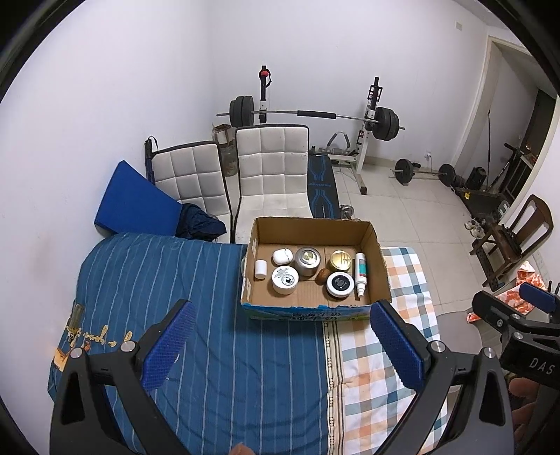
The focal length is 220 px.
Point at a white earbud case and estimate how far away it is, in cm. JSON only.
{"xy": [281, 256], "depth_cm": 63.4}
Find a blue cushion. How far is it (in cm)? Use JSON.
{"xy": [134, 201], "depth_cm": 81.3}
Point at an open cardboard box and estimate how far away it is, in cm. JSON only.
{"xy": [373, 243], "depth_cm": 56.5}
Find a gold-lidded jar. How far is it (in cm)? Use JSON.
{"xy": [340, 260], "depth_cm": 60.2}
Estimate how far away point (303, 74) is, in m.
1.616
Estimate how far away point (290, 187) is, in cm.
130.6
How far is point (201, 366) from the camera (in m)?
0.451
